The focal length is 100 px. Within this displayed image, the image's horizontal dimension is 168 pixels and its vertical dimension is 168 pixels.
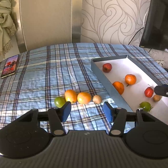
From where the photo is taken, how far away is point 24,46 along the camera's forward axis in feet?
1.540

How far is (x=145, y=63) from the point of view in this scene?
40.6 cm

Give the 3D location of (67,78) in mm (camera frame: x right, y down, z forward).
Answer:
(-53, -17, 309)

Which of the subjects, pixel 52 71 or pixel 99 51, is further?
pixel 99 51

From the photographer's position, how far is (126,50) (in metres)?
0.484

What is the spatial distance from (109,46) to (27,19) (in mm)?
484

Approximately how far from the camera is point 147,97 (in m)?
0.255

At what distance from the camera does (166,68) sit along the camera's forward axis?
0.991 m

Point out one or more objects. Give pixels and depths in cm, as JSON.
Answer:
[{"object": "shallow blue tray", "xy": [101, 76], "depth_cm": 27.9}, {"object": "blue plaid cloth", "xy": [38, 80], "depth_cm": 29.8}, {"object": "green fruit", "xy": [145, 106], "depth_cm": 20.7}, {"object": "red apple", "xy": [107, 67], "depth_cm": 31.6}, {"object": "smaller red fruit", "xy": [148, 92], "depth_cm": 24.1}, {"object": "phone", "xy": [10, 66], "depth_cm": 33.8}]

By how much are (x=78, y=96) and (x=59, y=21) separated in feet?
1.423

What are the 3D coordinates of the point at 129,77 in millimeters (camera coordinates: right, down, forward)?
(141, -18, 274)

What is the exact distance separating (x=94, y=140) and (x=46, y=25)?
0.558 metres

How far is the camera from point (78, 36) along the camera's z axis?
0.510 metres

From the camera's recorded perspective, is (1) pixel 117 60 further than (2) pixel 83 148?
Yes

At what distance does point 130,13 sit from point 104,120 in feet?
2.279

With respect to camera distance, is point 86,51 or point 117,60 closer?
point 117,60

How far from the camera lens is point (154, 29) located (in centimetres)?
50.0

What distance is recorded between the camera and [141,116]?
0.252 ft
